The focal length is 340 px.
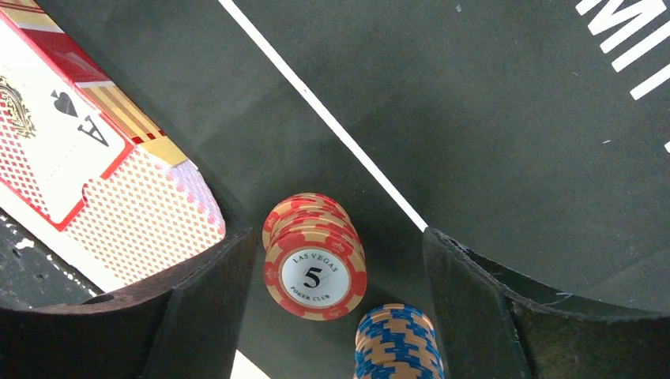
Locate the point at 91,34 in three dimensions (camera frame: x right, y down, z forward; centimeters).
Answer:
(-10.6, -6.8, 14.4)

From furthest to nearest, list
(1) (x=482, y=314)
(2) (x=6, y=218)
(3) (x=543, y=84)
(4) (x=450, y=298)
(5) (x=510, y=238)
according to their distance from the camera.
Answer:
(2) (x=6, y=218), (5) (x=510, y=238), (3) (x=543, y=84), (4) (x=450, y=298), (1) (x=482, y=314)

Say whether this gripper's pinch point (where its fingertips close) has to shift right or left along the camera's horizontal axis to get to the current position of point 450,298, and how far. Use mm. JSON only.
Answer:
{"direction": "right", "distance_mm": 37}

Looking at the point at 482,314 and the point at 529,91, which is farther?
the point at 529,91

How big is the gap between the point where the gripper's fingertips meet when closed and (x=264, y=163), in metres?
0.052

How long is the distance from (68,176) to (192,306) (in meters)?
0.108

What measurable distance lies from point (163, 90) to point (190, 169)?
0.036 m

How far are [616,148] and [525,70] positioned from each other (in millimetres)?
50

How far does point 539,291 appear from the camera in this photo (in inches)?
3.28

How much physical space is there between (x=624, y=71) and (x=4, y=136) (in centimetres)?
24.8

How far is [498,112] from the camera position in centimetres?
13.6

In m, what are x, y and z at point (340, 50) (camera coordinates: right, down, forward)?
(0.000, -0.057, 0.135)

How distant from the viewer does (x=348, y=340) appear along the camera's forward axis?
0.610 ft

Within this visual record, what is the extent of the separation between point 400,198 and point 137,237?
0.395ft

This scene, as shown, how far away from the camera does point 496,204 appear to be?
149mm

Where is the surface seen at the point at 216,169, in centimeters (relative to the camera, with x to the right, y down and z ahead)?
(-5.8, -1.2, 15.9)

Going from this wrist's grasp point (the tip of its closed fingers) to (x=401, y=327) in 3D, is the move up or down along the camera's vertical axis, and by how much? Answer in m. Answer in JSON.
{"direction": "down", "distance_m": 0.036}

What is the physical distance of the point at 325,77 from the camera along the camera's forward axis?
5.49 inches

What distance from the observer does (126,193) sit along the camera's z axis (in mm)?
147

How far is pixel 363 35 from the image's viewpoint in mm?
132

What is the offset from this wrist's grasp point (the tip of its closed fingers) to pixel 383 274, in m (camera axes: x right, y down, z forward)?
(0.023, 0.013, 0.020)

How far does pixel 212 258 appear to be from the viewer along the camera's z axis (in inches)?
4.11

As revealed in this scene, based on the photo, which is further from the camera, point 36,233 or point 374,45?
point 36,233

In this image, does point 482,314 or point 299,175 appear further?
point 299,175

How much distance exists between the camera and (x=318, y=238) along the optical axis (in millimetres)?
125

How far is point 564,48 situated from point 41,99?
202 mm

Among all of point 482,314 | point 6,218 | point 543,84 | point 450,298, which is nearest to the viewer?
point 482,314
